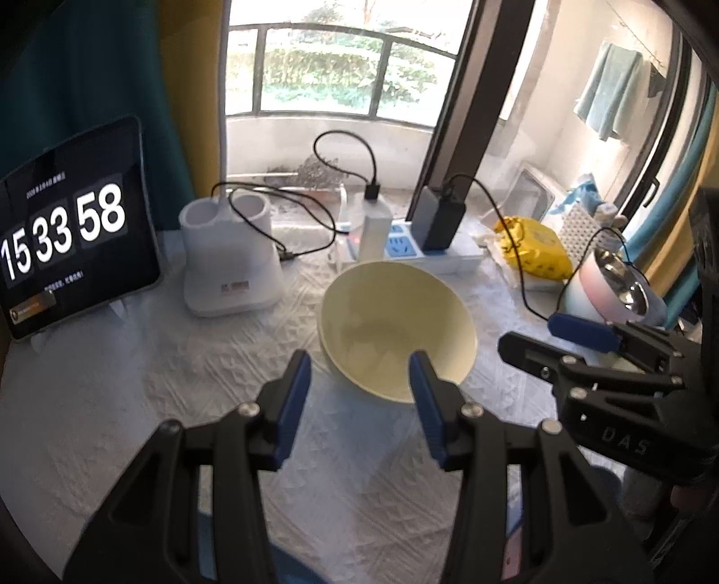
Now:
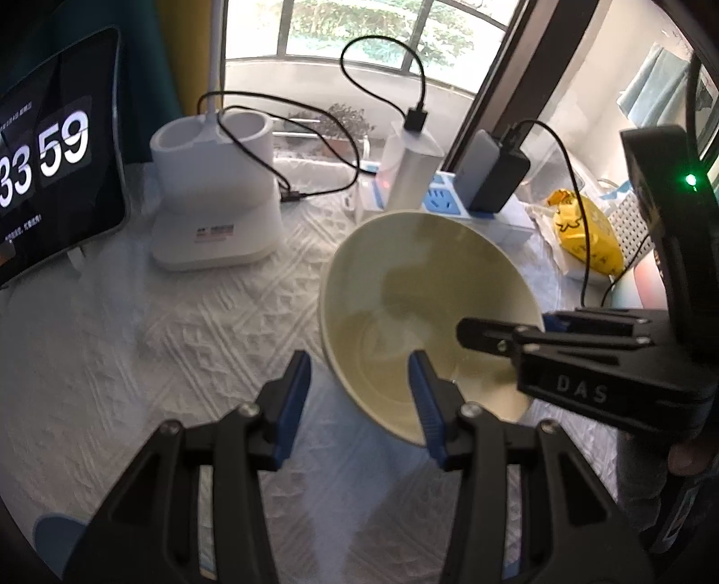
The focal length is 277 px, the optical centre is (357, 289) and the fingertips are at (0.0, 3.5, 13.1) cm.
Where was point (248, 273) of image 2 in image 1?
[263, 316]
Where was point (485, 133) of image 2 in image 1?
[427, 188]
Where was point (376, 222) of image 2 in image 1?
[352, 271]
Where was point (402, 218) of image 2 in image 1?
[370, 266]
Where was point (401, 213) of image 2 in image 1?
[369, 263]
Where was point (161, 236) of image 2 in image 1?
[193, 292]
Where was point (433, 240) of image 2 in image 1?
[394, 280]
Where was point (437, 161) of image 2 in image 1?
[390, 220]
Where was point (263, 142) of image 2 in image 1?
[265, 219]
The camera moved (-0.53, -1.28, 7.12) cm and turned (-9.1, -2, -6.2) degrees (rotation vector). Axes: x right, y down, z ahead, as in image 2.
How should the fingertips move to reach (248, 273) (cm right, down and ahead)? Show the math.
In image 1: (263, 316)
Lens distortion: small
With the camera's turn undone = (263, 316) rotated by (9.1, 2, 6.2) degrees = (274, 262)
Disparity in x = 274 - 248 = 26 px
Pixels from centre = 274 - 357 = -83 px
Depth = (focal length * move right - pixels from centre * move ahead) / disparity = (277 * (-0.53) - (-83) * 7.12) / 26 = (-146.81 - (-590.96)) / 26 = 444.15 / 26 = 17.1 cm
Right of the camera ~ -7.2 cm
Down from the camera ~ -1.1 cm
From the fingertips = (right, down, depth) - fingertips = (-7.2, -1.1, 17.1) - (0.0, 3.5, 13.1) = (-7.2, -4.6, 4.0) cm
Between the fingers? no
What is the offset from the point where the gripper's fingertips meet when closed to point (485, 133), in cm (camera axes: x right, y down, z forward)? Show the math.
In image 1: (427, 188)
Lens distortion: too large to triangulate
Estimated depth ~ 17.8 cm
Right of the camera ~ 10.3 cm
Down from the camera ~ -12.6 cm
From the fingertips = (right, down, depth) - fingertips = (10.3, -12.6, 17.8) - (0.0, 3.5, 13.1) = (10.3, -16.1, 4.7) cm
Between the fingers? no
